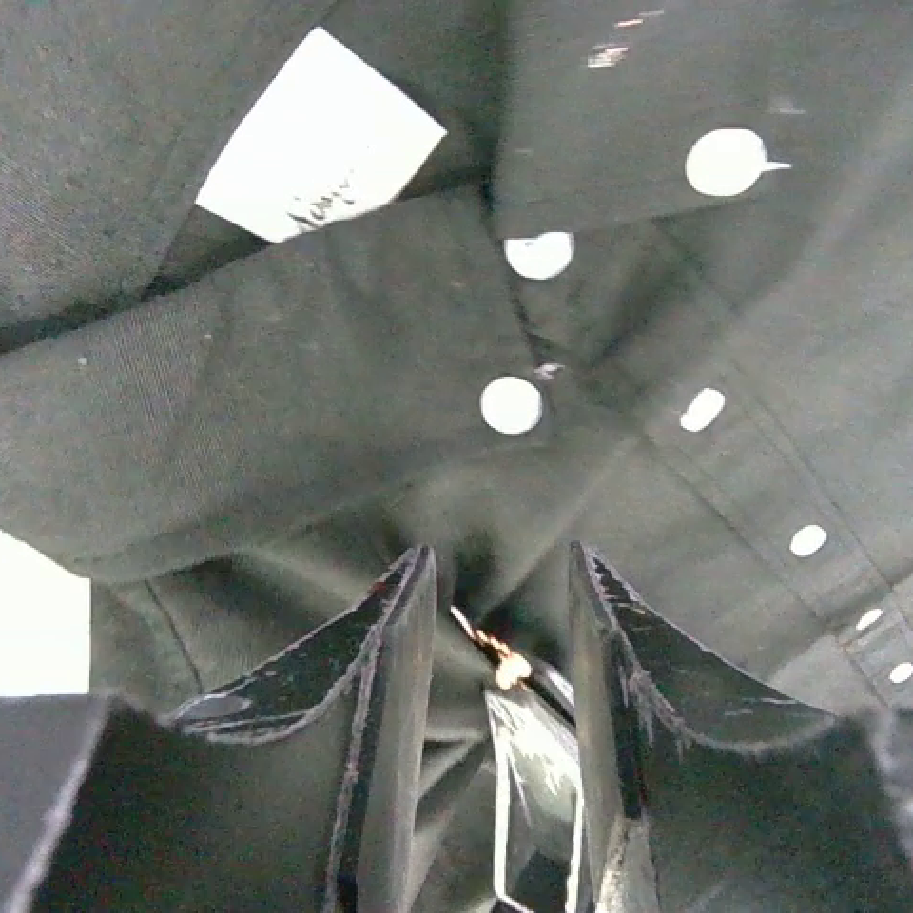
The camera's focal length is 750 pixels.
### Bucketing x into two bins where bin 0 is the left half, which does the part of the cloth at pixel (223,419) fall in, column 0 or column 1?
column 0

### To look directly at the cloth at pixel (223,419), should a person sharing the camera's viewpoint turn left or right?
left

